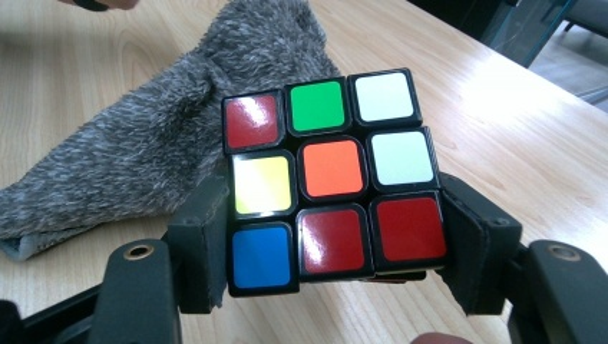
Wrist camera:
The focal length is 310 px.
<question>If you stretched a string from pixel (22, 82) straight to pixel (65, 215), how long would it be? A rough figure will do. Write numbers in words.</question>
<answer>seventeen centimetres</answer>
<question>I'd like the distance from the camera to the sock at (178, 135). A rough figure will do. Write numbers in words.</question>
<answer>seventeen centimetres</answer>
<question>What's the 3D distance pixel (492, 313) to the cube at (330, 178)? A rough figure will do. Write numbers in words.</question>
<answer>five centimetres</answer>
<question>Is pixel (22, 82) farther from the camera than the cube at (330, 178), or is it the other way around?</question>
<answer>pixel (22, 82)</answer>
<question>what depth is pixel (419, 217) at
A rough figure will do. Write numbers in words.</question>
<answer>eight centimetres</answer>
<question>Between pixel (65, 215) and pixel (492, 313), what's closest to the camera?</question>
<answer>pixel (492, 313)</answer>
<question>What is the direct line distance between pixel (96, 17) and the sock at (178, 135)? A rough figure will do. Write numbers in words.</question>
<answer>twenty-eight centimetres</answer>
